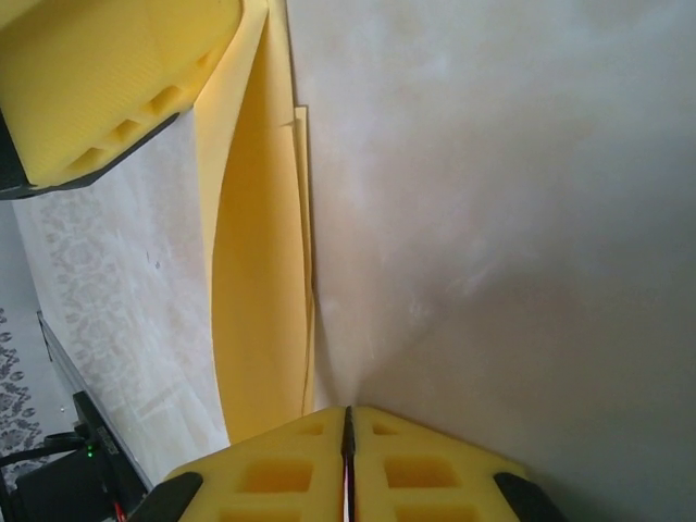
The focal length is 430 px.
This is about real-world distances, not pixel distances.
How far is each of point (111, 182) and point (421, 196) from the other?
166mm

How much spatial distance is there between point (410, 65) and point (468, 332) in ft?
0.137

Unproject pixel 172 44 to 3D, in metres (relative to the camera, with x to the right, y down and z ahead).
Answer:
(-0.036, -0.045, 0.086)

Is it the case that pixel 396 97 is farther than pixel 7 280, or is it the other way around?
pixel 7 280

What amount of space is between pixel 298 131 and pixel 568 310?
0.191ft

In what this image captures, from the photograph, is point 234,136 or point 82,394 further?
point 82,394

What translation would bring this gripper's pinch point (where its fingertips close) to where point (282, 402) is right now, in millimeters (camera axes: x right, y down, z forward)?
(-17, -2, 11)

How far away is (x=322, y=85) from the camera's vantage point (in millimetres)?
78

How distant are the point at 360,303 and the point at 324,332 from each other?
0.60 inches

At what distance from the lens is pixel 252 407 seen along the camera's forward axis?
0.106 m

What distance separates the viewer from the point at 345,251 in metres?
0.085

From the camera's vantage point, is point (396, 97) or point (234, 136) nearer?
point (396, 97)

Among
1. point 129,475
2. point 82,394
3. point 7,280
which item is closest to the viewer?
point 129,475

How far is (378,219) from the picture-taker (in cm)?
7.6

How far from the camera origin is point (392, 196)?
0.238ft

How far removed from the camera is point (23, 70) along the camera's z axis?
3.40 inches

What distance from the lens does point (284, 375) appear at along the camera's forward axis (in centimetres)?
10.3

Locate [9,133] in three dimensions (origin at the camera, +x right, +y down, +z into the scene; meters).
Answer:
(-0.072, -0.028, 0.090)

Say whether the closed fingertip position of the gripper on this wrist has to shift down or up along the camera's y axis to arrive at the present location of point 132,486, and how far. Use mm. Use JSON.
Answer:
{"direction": "down", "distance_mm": 132}

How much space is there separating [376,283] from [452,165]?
0.027 m

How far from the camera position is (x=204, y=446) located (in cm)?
18.0

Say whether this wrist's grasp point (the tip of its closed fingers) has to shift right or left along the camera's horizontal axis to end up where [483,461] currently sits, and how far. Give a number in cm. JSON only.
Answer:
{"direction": "right", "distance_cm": 2.0}

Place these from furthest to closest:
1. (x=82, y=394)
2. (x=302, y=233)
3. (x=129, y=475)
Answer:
1. (x=82, y=394)
2. (x=129, y=475)
3. (x=302, y=233)

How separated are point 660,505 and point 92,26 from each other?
0.123 m

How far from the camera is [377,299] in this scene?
0.266 feet

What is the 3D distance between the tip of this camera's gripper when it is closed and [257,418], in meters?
0.027

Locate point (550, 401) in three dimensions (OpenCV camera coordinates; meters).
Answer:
(0.029, 0.019, 0.060)
